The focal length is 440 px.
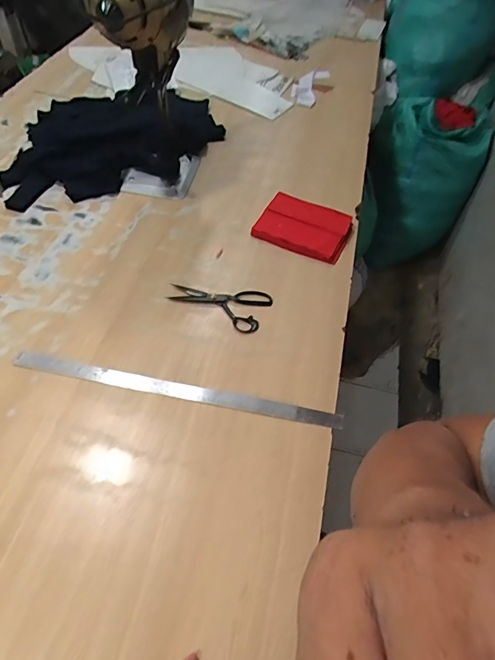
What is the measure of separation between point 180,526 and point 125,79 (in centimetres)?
148.3

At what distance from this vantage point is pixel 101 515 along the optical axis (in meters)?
0.689

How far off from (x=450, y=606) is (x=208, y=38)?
7.487 feet

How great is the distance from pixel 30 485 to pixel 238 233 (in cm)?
69.4

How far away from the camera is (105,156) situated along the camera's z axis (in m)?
1.223

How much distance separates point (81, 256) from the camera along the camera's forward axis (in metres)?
1.006

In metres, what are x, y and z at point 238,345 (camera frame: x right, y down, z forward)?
(-0.017, 0.033, 0.889)

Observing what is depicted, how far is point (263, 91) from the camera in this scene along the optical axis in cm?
166.1

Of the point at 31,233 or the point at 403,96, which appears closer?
the point at 31,233

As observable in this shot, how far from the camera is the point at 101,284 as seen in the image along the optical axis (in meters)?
0.955

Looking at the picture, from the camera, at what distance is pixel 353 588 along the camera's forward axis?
89 millimetres

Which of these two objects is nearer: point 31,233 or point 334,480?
point 31,233

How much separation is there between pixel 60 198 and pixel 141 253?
0.294 metres

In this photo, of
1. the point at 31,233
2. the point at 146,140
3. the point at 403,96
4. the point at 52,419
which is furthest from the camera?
the point at 403,96

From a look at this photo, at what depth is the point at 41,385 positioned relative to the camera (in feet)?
2.611

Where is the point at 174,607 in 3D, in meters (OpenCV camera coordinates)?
(-0.103, 0.391, 0.614)

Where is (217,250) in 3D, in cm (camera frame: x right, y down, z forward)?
(-7.1, -18.8, 102.9)

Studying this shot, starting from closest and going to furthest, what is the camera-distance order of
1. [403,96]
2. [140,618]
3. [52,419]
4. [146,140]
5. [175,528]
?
[140,618] → [175,528] → [52,419] → [146,140] → [403,96]

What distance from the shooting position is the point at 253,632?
595 millimetres

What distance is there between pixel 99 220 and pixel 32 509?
684mm

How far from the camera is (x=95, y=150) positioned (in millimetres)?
1208

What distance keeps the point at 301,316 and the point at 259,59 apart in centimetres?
153.6

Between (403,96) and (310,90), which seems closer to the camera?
(310,90)
